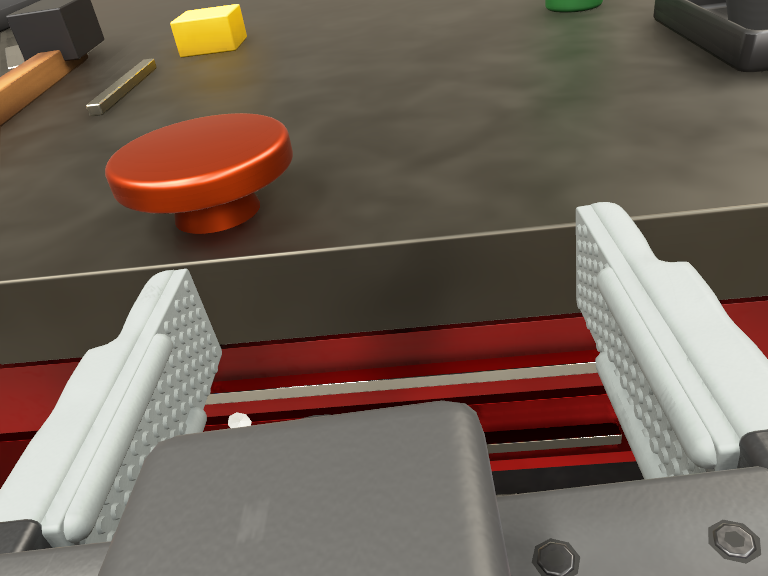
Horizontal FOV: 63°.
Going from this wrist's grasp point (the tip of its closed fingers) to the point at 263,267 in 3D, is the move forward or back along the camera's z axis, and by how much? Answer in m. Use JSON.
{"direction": "forward", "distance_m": 0.128}

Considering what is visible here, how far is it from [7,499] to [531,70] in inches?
17.46

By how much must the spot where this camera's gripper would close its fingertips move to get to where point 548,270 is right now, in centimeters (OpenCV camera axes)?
(7.5, -0.7, 12.7)

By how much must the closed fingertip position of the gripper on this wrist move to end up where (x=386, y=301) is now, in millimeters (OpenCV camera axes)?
(1, 7, 138)

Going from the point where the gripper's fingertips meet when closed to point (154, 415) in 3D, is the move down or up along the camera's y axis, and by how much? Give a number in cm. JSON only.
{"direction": "down", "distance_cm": 2.7}

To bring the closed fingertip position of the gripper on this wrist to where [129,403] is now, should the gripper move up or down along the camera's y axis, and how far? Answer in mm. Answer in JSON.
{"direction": "down", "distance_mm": 22}

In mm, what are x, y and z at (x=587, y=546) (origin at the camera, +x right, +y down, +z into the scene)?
(21, 27, 65)

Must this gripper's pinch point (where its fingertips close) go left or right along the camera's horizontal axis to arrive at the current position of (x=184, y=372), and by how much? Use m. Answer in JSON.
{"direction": "left", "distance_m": 0.047}

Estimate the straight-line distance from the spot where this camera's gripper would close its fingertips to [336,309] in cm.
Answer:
14.3

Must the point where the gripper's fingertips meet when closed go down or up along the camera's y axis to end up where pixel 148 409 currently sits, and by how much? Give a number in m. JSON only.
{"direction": "down", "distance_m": 0.025}

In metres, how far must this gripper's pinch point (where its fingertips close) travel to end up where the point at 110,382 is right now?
0.068

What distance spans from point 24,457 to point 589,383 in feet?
3.341

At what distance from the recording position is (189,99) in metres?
0.510

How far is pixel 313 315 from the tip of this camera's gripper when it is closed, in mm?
148

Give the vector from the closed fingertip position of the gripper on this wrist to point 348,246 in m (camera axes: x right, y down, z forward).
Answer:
(-0.016, -0.018, 0.122)

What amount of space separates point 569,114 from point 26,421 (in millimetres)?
1097

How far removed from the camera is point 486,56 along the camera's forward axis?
0.505m

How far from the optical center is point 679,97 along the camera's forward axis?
1.241ft

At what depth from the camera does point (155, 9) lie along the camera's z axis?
0.942 meters

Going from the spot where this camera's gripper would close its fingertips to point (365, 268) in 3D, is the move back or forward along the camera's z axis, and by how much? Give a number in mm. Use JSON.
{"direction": "forward", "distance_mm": 127}
